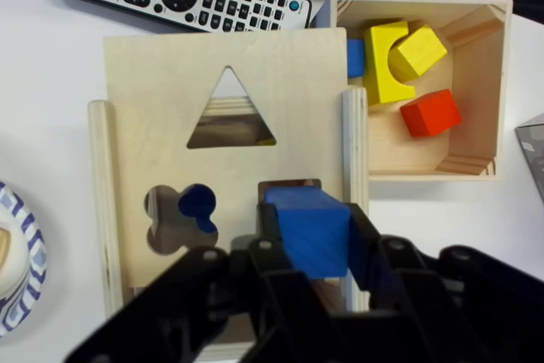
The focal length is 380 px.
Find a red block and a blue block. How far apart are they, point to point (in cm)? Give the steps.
Red block: at (430, 113), depth ≈ 29.9 cm
Blue block: at (355, 44), depth ≈ 30.1 cm
Gap across the image ≈ 8.1 cm
Depth gap = 30.1 - 29.9 = 0.2 cm
Distance = √(gap across the image² + depth gap²) = √(8.1² + 0.2²) = 8.1 cm
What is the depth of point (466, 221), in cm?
34.1
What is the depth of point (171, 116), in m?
0.196
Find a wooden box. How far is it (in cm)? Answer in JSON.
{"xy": [455, 155], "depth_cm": 32.2}
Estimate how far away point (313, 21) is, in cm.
30.5
